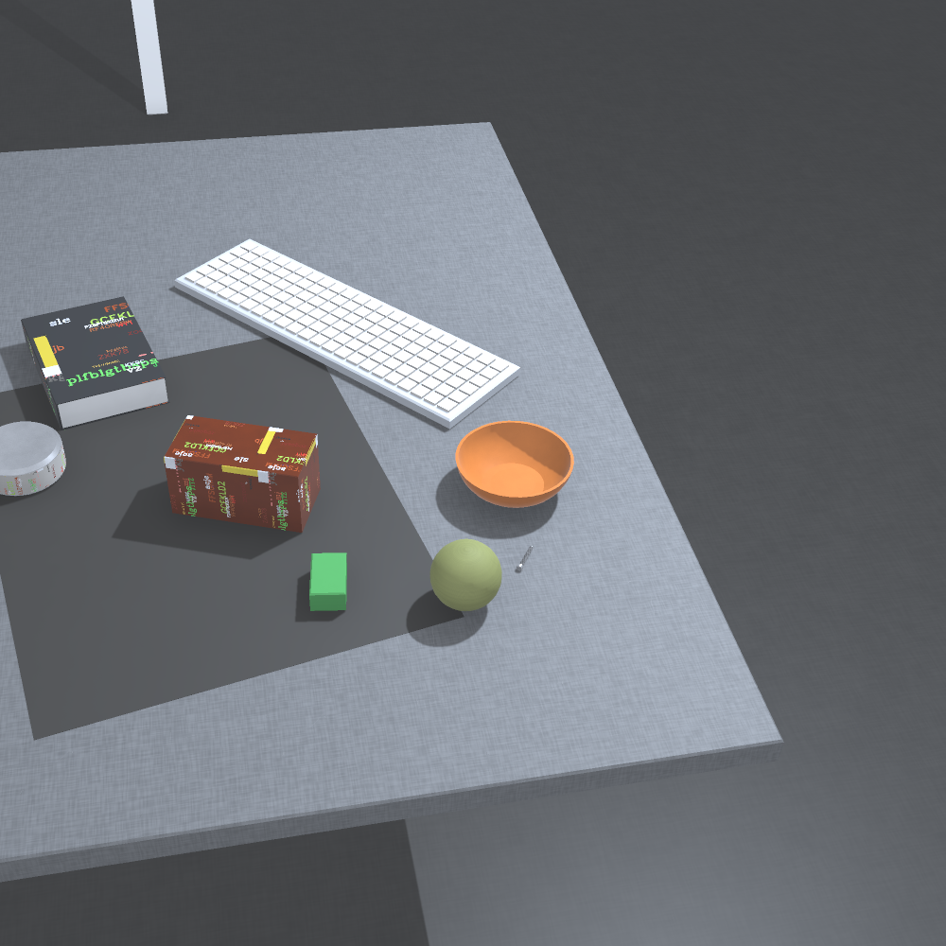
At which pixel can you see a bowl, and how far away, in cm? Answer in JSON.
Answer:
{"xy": [514, 463], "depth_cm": 136.7}

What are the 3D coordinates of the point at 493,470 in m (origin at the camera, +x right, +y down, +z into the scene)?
(0.021, -0.002, 1.357)

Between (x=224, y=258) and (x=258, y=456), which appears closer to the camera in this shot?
(x=258, y=456)

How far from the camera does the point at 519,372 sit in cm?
148.7

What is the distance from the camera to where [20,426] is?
4.391ft

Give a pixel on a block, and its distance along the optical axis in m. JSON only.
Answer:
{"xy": [328, 582], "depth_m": 1.200}

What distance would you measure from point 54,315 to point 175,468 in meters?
0.352

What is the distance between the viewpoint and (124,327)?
4.845 feet

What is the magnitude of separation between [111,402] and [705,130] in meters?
2.522

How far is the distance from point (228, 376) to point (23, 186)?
0.542 m

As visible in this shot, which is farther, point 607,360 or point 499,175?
point 607,360

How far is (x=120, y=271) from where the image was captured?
5.352ft

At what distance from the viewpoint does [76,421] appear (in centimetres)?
139.4

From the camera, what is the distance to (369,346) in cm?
149.6

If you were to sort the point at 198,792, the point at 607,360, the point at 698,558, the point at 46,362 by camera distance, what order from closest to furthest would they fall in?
the point at 198,792 → the point at 46,362 → the point at 698,558 → the point at 607,360

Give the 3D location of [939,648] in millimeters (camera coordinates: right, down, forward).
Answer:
(767, 288, 2129)

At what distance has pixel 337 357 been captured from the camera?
1.484 m

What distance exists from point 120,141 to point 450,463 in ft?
7.729

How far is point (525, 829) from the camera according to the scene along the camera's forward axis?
184.2 centimetres
